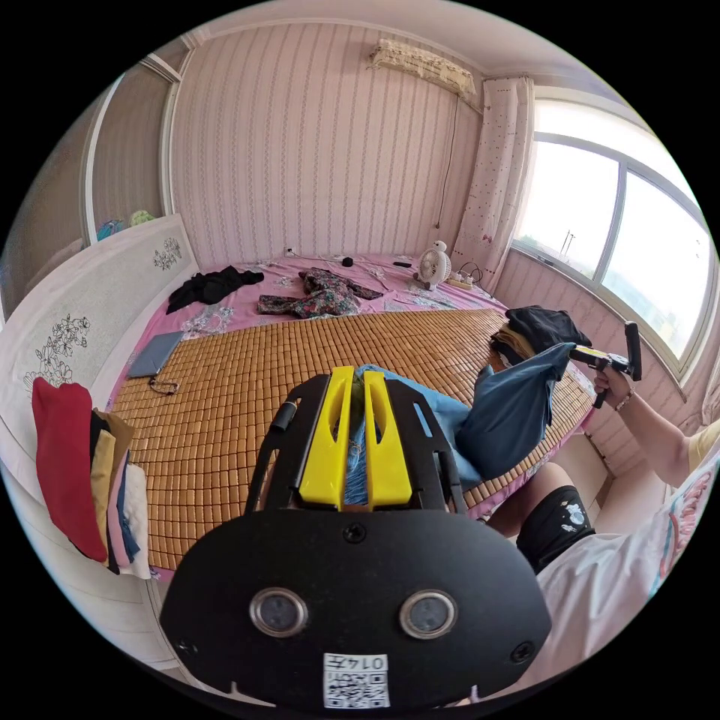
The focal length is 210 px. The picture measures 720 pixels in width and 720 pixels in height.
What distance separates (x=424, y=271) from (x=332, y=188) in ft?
3.696

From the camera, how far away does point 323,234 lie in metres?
1.726

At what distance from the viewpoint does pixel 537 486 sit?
17.71 inches

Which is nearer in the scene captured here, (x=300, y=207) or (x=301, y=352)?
(x=301, y=352)

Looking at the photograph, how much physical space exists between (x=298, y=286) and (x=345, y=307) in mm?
433

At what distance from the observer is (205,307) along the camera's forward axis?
3.318 feet

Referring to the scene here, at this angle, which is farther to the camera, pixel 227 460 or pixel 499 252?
pixel 499 252

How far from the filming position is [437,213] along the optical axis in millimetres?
1844

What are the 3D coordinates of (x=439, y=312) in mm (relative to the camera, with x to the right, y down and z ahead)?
(435, -307, 1122)

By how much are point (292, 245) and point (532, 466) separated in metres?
2.218

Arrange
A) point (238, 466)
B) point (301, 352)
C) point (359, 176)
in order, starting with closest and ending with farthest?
1. point (238, 466)
2. point (301, 352)
3. point (359, 176)

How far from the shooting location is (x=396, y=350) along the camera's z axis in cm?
82.9

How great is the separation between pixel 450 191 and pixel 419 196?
15.90 inches

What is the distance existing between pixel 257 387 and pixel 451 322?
3.154 feet

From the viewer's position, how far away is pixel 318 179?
135.3 centimetres

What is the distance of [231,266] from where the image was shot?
1.331 m

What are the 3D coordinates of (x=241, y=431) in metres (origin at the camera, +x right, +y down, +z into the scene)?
(-0.328, 0.175, 0.505)

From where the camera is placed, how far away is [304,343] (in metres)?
0.815

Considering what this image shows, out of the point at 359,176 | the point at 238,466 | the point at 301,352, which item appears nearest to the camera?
the point at 238,466

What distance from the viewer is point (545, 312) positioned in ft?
2.413

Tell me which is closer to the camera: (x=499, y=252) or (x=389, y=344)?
(x=389, y=344)

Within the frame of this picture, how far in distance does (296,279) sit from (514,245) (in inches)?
82.39

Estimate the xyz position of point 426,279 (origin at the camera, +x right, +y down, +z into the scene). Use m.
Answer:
(0.450, -0.618, 1.380)
